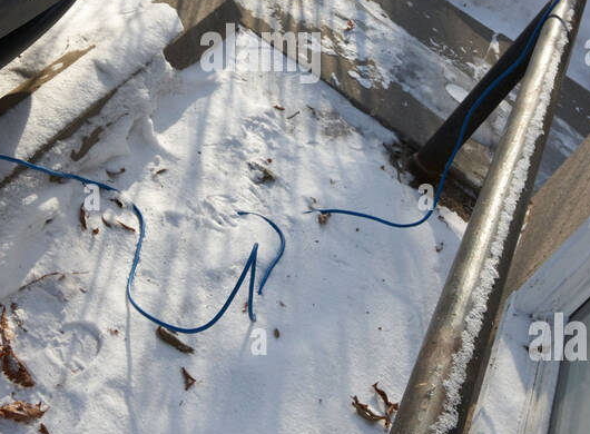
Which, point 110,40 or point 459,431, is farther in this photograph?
point 110,40

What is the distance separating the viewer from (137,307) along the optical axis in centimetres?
236

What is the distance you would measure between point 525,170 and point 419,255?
74 cm

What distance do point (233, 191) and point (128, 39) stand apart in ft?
2.32

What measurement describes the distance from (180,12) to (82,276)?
1.30m

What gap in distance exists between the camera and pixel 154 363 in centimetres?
229

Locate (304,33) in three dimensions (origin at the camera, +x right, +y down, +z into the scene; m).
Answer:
(0.04, -0.86, 3.59)

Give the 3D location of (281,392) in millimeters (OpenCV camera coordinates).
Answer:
(-45, 503, 2402)

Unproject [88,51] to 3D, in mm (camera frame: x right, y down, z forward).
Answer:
(-754, -602, 2773)

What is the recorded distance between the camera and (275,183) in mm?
2899

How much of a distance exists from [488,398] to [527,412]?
0.11m

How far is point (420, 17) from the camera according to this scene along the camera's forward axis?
4.23 m

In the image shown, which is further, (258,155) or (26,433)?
(258,155)

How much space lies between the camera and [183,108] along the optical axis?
9.62ft

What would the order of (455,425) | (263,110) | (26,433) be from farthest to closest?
1. (263,110)
2. (26,433)
3. (455,425)

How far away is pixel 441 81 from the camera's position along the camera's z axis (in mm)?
3887

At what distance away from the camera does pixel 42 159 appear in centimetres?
248

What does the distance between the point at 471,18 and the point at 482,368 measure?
3324 millimetres

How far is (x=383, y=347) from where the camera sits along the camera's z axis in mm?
2644

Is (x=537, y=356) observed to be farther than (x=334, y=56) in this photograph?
No

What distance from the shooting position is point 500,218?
2.16 meters

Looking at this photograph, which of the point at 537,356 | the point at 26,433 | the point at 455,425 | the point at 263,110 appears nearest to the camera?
the point at 455,425
